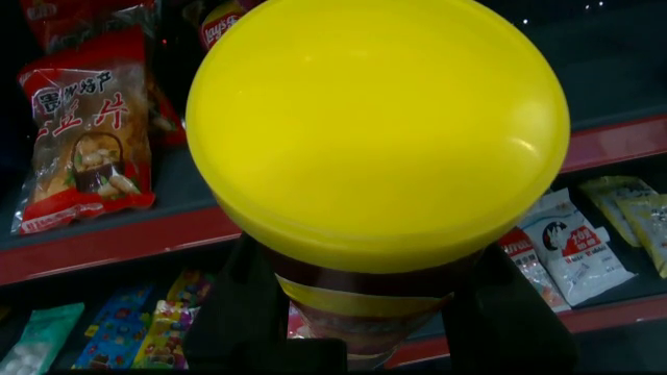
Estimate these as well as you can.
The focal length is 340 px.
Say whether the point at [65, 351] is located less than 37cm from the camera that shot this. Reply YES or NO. NO
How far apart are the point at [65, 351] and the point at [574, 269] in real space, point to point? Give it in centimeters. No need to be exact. About 108cm
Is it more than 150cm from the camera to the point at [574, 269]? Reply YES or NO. NO
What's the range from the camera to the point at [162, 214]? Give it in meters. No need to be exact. About 0.35m
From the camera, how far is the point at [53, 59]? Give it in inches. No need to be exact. About 17in
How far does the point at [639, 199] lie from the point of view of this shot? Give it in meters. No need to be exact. About 0.72m
